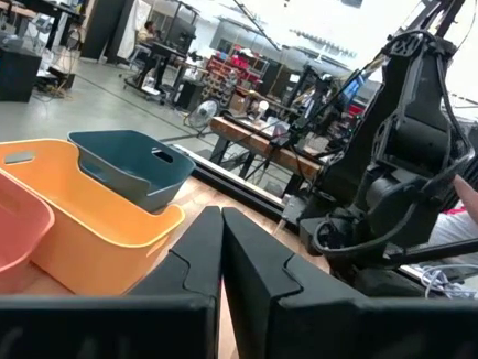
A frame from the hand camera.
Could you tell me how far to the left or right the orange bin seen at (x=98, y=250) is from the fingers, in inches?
3.6in left
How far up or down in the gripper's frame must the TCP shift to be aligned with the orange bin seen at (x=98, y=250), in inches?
4.6in down
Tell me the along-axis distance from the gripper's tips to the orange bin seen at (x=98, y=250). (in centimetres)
about 16.4cm
